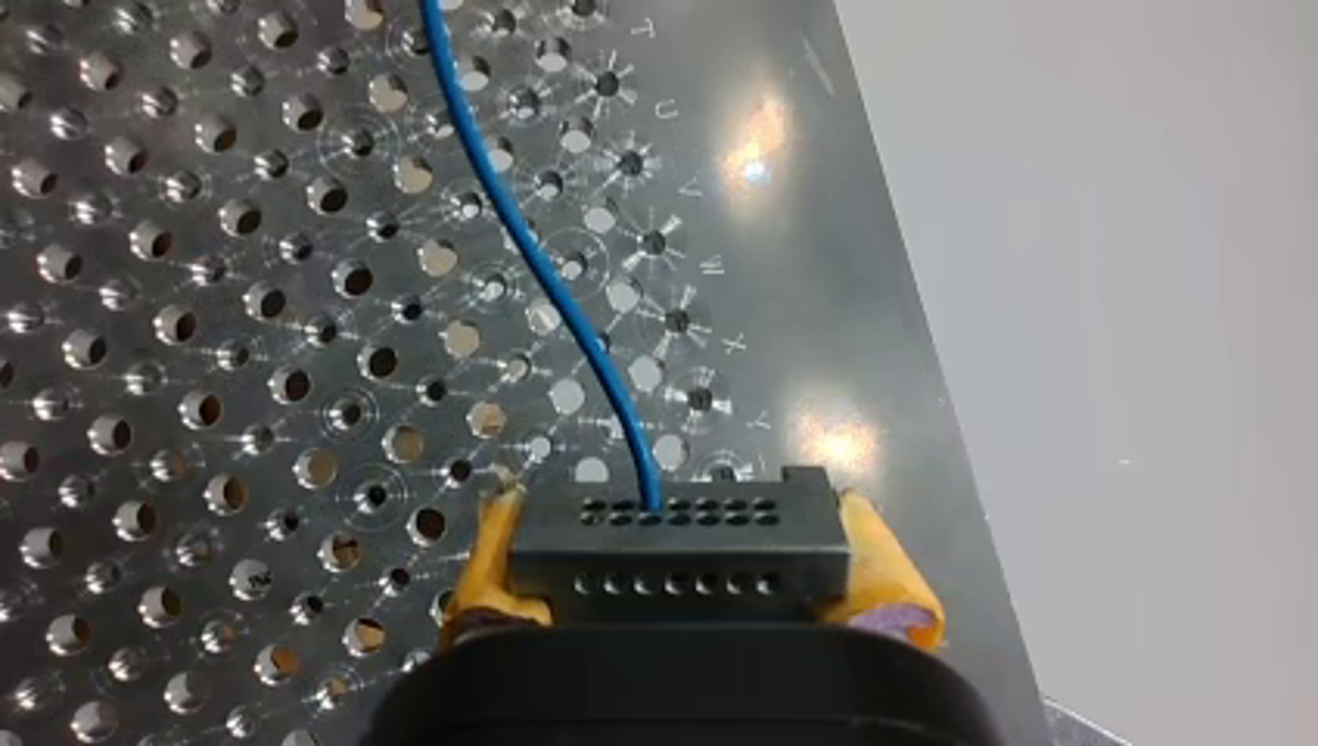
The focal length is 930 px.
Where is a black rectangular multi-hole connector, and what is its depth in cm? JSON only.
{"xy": [738, 554], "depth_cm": 10.8}
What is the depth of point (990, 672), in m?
0.23
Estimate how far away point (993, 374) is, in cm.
24.2
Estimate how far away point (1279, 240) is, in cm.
25.4
